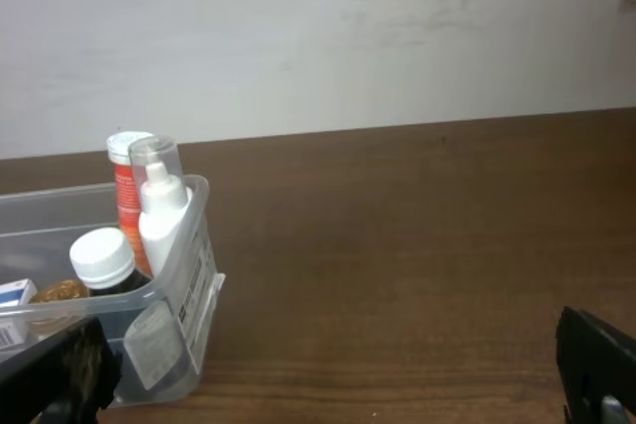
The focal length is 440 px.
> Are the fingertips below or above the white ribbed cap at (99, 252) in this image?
below
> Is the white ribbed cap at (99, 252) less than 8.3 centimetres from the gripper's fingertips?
no
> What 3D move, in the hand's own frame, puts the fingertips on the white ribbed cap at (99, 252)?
11.4 centimetres left, then 5.7 centimetres down, then 11.9 centimetres forward
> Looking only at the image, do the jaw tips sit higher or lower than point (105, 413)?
higher
